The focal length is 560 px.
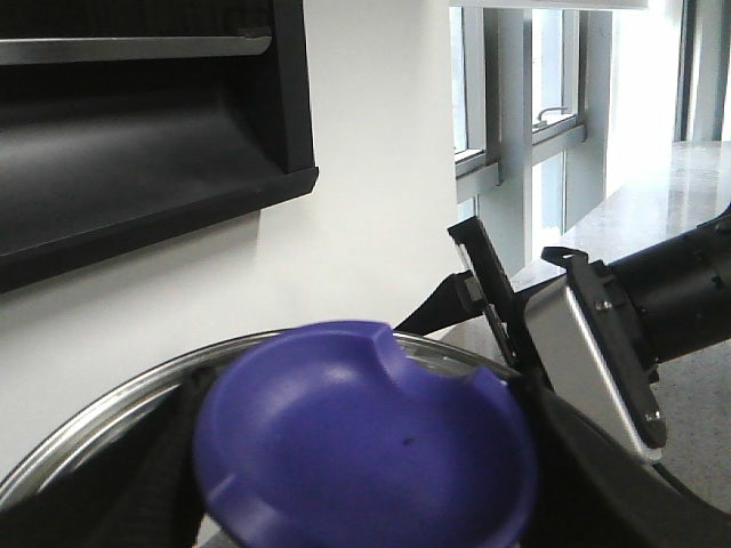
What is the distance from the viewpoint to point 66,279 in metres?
0.39

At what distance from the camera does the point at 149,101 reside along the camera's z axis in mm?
410

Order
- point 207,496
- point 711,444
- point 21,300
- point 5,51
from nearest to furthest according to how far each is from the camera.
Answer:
1. point 207,496
2. point 5,51
3. point 21,300
4. point 711,444

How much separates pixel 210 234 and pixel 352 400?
1.362 ft

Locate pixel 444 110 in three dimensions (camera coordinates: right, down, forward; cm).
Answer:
(11.0, -19.8, 79.0)

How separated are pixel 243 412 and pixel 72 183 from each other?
310 mm

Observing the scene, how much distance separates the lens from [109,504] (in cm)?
6.4

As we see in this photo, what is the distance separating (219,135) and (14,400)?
232 mm

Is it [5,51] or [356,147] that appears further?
[356,147]

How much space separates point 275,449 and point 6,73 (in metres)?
0.34

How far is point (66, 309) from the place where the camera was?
1.287ft

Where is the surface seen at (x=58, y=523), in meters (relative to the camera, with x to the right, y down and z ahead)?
(-0.033, 0.030, 0.062)

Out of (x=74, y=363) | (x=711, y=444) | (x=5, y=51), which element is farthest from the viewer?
(x=711, y=444)

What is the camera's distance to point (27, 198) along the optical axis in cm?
32.4

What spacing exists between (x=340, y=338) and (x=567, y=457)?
0.04 metres

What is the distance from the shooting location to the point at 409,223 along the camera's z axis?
29.57 inches

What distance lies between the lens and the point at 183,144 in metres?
0.42

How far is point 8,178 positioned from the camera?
1.059ft

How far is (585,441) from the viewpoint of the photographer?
0.08 metres

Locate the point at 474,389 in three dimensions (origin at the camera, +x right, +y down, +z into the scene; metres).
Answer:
(0.018, 0.023, 0.094)

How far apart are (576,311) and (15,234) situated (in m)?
0.29

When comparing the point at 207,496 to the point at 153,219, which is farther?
the point at 153,219
